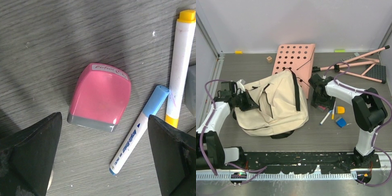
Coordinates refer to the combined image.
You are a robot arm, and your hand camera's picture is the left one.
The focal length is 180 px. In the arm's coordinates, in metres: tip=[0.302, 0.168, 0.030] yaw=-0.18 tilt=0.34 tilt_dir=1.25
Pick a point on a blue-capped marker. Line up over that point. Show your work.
Blue-capped marker: at (139, 130)
Where the gripper would land: (103, 118)
Gap right in the picture ≈ 0.036 m
Gap up in the picture ≈ -0.025 m
Picture right, in the arm's axes = (cos(yaw), sin(yaw)) = (cos(-0.18), sin(-0.18)) = (0.984, -0.179)
Picture up, in the arm's axes = (-sin(yaw), cos(yaw)) = (0.179, 0.984)
Move = gap right × picture right + gap up × picture up = 0.036 × (0.984, -0.179) + (-0.025) × (0.179, 0.984) = (0.031, -0.031) m
New position = tip + move = (0.302, 0.168) + (0.031, -0.031) = (0.333, 0.137) m
Distance to move = √(0.031² + (-0.031)²) = 0.044 m
Already lined up (within 0.02 m)? 0.044 ≥ 0.02, so no
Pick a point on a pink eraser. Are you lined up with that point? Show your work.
Pink eraser: at (101, 98)
Where the gripper would land: (103, 118)
Gap right in the picture ≈ -0.002 m
Gap up in the picture ≈ 0.021 m
Picture right, in the arm's axes = (cos(yaw), sin(yaw)) = (cos(-0.18), sin(-0.18)) = (0.984, -0.179)
Picture up, in the arm's axes = (-sin(yaw), cos(yaw)) = (0.179, 0.984)
Move = gap right × picture right + gap up × picture up = -0.002 × (0.984, -0.179) + 0.021 × (0.179, 0.984) = (0.002, 0.021) m
New position = tip + move = (0.302, 0.168) + (0.002, 0.021) = (0.304, 0.189) m
Distance to move = √(0.002² + 0.021²) = 0.021 m
Lined up (within 0.02 m)? 0.021 ≥ 0.02, so no
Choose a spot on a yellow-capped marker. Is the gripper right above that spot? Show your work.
Yellow-capped marker: at (181, 65)
Where the gripper would land: (103, 118)
Gap right in the picture ≈ 0.061 m
Gap up in the picture ≈ 0.044 m
Picture right, in the arm's axes = (cos(yaw), sin(yaw)) = (cos(-0.18), sin(-0.18)) = (0.984, -0.179)
Picture up, in the arm's axes = (-sin(yaw), cos(yaw)) = (0.179, 0.984)
Move = gap right × picture right + gap up × picture up = 0.061 × (0.984, -0.179) + 0.044 × (0.179, 0.984) = (0.068, 0.032) m
New position = tip + move = (0.302, 0.168) + (0.068, 0.032) = (0.370, 0.200) m
Distance to move = √(0.068² + 0.032²) = 0.075 m
Lined up (within 0.02 m)? 0.075 ≥ 0.02, so no
